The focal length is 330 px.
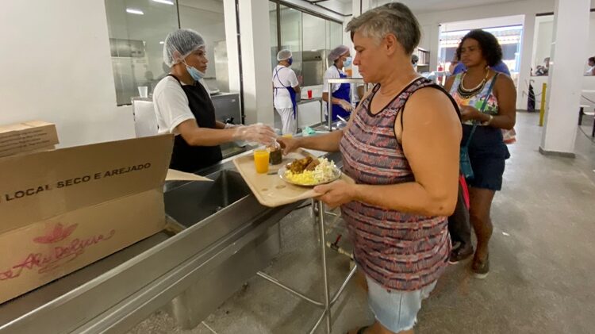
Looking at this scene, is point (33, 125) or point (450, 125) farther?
point (33, 125)

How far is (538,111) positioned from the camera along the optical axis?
29.5 ft

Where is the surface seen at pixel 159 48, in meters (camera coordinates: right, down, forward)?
(-1.87, -1.60, 4.41)

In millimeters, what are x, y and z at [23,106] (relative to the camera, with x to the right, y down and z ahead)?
(-1909, -420, 2273)

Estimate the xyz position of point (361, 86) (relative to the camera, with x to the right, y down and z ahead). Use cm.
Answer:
(71, -89, 363)

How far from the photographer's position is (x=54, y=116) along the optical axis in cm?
245

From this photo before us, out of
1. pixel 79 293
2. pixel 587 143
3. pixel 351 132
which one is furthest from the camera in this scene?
pixel 587 143

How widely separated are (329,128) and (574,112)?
13.1ft

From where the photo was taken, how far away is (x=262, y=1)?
139 inches

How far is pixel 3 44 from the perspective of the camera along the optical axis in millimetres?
2141

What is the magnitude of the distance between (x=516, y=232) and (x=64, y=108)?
369 cm

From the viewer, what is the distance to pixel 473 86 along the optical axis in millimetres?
1975

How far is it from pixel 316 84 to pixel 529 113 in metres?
6.17

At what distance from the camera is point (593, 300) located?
1.87 meters

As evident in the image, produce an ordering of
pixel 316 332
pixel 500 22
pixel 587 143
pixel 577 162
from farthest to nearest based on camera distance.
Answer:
1. pixel 500 22
2. pixel 587 143
3. pixel 577 162
4. pixel 316 332

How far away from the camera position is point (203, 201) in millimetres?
1592

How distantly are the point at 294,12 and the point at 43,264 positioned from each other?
6.49 meters

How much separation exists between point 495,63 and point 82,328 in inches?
89.7

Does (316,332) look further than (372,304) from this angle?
Yes

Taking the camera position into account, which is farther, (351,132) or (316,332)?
(316,332)

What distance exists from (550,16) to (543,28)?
944mm

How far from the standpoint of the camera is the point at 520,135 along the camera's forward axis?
20.0 feet

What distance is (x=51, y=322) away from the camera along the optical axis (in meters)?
0.63
